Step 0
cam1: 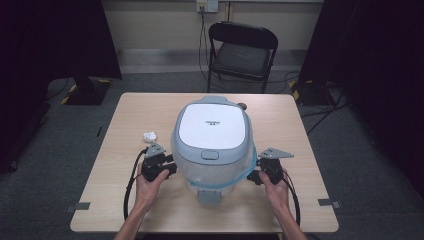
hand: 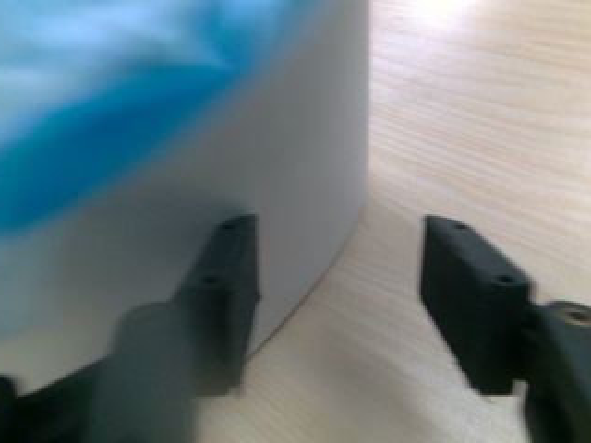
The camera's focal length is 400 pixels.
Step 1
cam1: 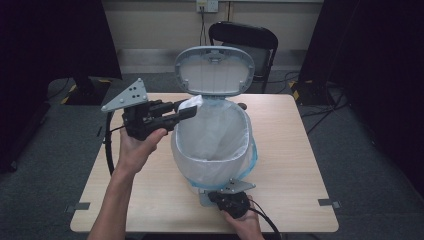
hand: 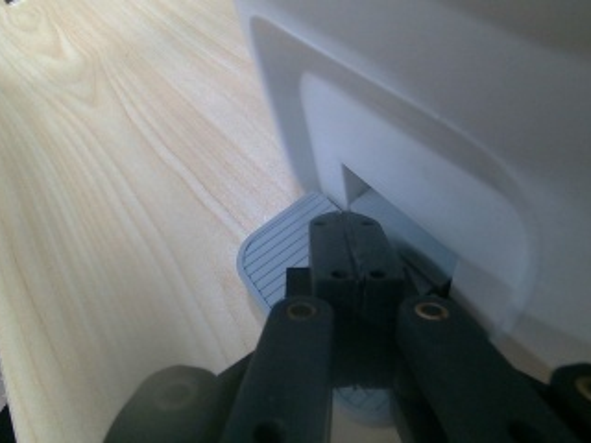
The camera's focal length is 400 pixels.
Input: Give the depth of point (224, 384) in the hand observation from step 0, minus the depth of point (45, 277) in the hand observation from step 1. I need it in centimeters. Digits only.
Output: -7
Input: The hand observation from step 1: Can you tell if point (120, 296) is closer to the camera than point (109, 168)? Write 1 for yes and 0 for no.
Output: 1
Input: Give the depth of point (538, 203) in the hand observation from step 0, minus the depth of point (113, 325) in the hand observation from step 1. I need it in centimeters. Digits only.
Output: 5
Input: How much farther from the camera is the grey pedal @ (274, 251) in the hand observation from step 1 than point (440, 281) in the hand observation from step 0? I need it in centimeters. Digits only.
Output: 3
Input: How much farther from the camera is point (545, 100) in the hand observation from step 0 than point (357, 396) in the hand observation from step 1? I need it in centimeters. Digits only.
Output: 13
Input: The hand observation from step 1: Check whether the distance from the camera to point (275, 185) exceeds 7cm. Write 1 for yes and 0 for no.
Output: 1
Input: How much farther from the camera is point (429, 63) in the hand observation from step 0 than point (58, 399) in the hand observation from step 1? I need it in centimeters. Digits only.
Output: 13
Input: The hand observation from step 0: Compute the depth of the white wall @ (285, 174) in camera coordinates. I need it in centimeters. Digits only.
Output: 12
